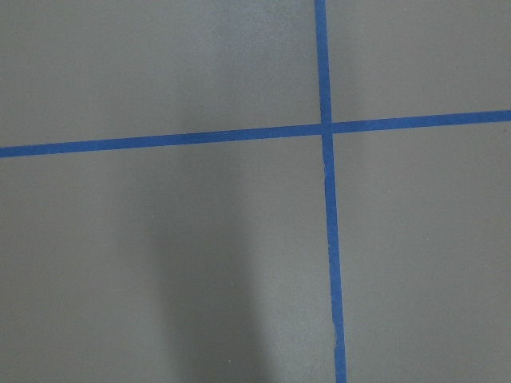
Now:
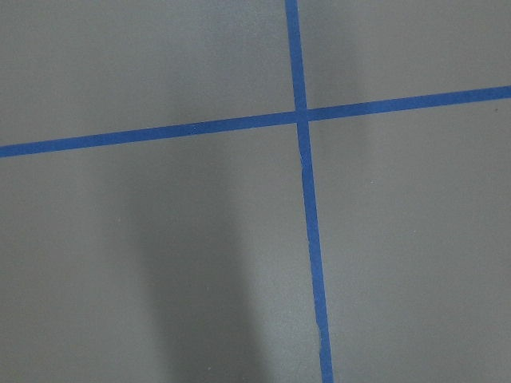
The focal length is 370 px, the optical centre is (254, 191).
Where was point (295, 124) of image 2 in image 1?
[320, 135]
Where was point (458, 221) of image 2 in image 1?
[468, 232]
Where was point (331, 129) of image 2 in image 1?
[353, 142]
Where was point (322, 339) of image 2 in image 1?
[337, 337]
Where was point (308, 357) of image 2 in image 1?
[323, 354]
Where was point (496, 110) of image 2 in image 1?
[505, 131]
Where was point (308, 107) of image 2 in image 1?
[333, 120]
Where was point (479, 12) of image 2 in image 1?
[491, 42]
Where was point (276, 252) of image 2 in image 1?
[297, 253]
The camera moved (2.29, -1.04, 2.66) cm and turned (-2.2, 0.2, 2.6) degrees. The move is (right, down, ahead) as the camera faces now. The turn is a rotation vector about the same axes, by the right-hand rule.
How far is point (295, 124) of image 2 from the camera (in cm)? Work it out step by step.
Match in image 1: (320, 135)
Lens distortion: small
Without the rotation = (320, 135) rotated by (2.2, -0.2, -2.6) degrees = (316, 117)
Shift in x = 316 - 295 = 21 px
Pixels from centre = 316 - 254 = 62 px
Depth = (focal length * move right - pixels from centre * move ahead) / shift = (370 * 2.29 - 62 * 2.66) / 21 = (847.3 - 164.92) / 21 = 682.38 / 21 = 32.5 cm
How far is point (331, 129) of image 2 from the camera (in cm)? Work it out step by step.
Match in image 1: (353, 142)
Lens distortion: small
Without the rotation = (353, 142) rotated by (2.2, -0.2, -2.6) degrees = (350, 123)
Shift in x = 350 - 331 = 19 px
Pixels from centre = 350 - 254 = 96 px
Depth = (focal length * move right - pixels from centre * move ahead) / shift = (370 * 2.29 - 96 * 2.66) / 19 = (847.3 - 255.36) / 19 = 591.94 / 19 = 31.2 cm
